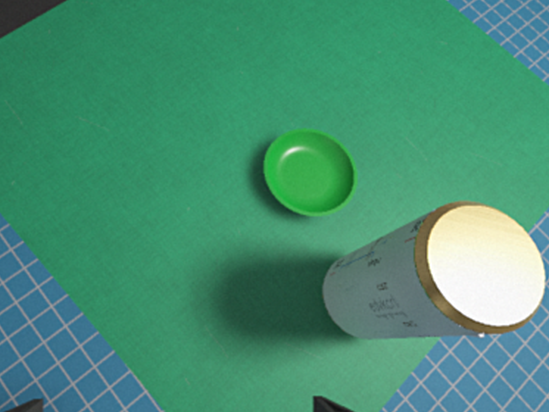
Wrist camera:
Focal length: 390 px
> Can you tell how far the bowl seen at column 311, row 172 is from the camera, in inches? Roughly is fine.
~13 in.
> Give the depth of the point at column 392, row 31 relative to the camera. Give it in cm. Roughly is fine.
~42 cm.
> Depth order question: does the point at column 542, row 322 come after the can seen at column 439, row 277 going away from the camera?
Yes.
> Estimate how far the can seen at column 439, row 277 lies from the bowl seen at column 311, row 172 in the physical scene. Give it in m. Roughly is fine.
~0.16 m.
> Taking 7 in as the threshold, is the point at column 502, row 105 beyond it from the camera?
Yes.
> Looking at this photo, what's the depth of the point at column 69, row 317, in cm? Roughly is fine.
~25 cm.
